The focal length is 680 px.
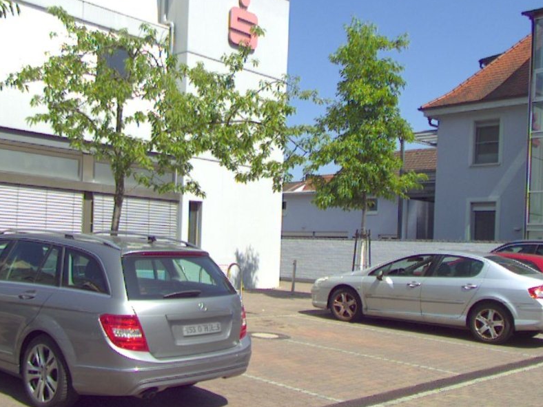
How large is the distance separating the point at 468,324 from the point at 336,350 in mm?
3444

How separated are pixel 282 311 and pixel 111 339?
29.6 feet

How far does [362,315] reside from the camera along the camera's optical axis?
13443mm

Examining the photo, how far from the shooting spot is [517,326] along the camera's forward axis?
12.0 m

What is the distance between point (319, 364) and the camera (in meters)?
8.29

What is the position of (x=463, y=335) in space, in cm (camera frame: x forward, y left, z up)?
(1209, -322, -218)

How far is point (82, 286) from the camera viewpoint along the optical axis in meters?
5.36

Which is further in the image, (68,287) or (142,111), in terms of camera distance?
(142,111)

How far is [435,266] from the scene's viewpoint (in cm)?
1247

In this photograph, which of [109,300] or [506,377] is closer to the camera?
[109,300]

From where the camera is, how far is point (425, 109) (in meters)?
29.4

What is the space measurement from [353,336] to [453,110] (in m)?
19.7

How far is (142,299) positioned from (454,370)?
16.6 ft

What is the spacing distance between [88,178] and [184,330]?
38.1 feet

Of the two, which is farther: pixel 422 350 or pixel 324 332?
pixel 324 332

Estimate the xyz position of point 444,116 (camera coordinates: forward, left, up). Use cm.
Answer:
(2953, -691, 339)

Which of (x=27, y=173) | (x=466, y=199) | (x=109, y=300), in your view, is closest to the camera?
(x=109, y=300)

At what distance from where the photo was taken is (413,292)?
40.8 feet

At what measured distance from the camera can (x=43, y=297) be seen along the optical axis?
5.50 metres

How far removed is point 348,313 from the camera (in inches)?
551

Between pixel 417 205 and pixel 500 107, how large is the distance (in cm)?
786

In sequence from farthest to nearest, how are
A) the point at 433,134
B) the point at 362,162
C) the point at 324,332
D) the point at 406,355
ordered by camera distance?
1. the point at 433,134
2. the point at 362,162
3. the point at 324,332
4. the point at 406,355

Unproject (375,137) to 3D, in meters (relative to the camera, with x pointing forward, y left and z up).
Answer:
(16.69, -2.36, 1.47)
